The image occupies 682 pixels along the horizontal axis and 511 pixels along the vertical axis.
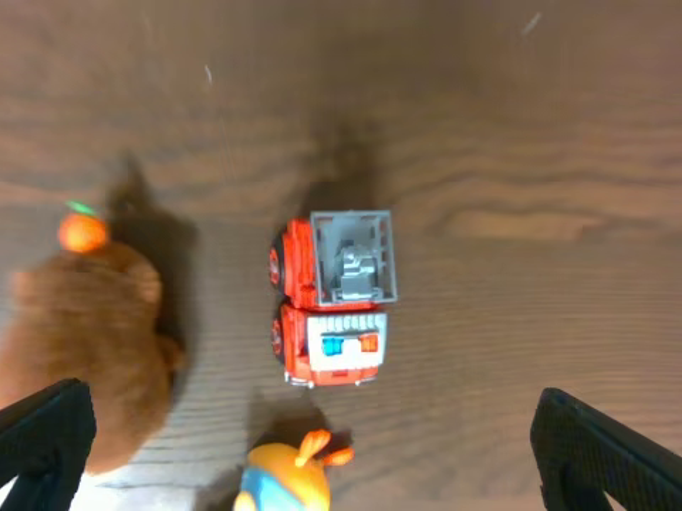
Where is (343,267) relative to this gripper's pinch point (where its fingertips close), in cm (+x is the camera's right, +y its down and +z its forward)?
(0.8, -2.9, 12.4)

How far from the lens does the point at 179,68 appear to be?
0.27 meters

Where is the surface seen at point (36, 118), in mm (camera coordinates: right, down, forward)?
(-176, -79, 251)

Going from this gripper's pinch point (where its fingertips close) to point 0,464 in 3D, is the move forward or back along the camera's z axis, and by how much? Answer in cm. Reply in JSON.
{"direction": "back", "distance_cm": 2.9}

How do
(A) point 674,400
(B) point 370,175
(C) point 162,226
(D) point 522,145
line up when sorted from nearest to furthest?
1. (C) point 162,226
2. (B) point 370,175
3. (D) point 522,145
4. (A) point 674,400

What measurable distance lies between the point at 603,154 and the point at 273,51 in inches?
9.37

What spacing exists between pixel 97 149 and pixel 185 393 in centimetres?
15.5

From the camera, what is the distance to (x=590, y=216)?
0.34 metres

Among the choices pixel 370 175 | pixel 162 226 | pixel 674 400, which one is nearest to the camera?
pixel 162 226

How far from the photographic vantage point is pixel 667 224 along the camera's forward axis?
0.35 meters

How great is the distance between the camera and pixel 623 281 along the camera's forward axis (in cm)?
34.2

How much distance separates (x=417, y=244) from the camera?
30.6 centimetres

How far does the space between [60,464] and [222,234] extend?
0.20 metres

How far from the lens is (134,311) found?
219 millimetres

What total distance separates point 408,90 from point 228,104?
116 millimetres

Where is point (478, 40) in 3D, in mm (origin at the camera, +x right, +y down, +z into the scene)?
(91, -143, 313)

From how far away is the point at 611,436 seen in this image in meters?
0.07

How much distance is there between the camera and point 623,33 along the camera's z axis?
1.107 ft

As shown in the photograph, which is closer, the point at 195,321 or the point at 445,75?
the point at 195,321

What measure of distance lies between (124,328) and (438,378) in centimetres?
20.0

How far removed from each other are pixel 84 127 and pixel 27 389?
0.15m

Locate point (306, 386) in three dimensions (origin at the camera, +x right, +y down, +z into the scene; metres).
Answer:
(-0.022, 0.083, 0.291)

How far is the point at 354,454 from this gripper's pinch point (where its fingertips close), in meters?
0.23

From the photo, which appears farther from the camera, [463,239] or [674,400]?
[674,400]

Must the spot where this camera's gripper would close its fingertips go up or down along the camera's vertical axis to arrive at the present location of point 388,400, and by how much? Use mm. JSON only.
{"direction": "down", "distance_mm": 61}

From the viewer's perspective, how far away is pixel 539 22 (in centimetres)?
32.2

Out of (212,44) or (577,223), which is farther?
(577,223)
